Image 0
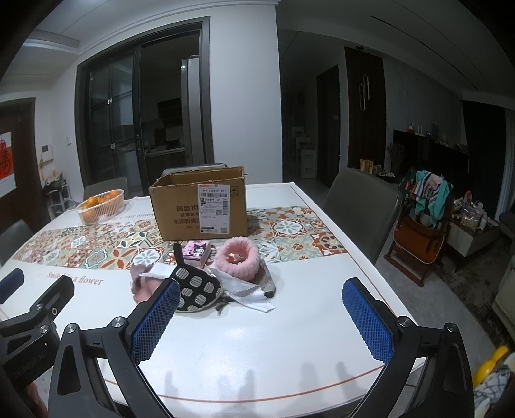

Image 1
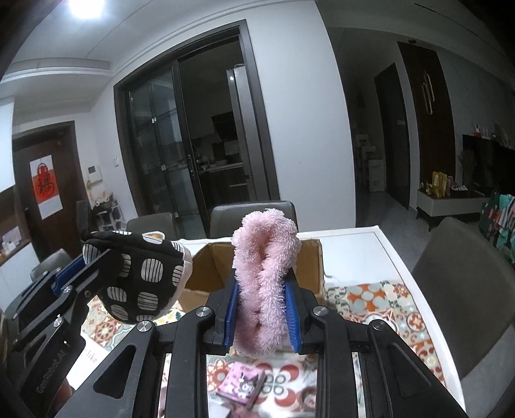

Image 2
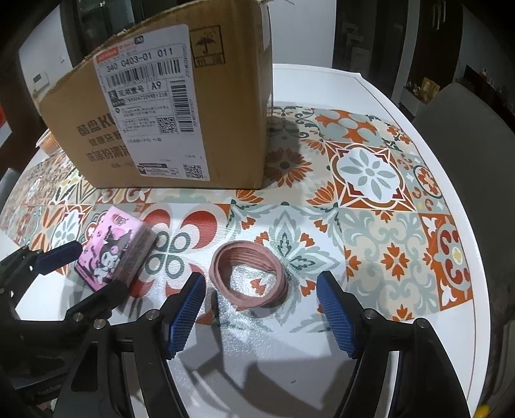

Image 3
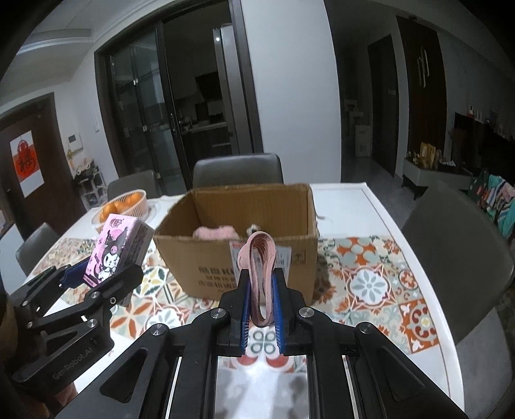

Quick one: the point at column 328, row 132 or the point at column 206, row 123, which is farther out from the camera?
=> It's the point at column 206, row 123.
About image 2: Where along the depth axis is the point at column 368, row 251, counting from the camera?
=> The depth is 0.4 ft.
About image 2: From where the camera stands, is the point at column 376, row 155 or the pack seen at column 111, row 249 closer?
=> The pack seen at column 111, row 249 is closer to the camera.
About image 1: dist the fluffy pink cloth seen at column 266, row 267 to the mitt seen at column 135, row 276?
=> About 0.3 ft, straight-line.
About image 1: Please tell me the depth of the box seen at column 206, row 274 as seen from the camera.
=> The camera is 1.3 ft from the box seen at column 206, row 274.
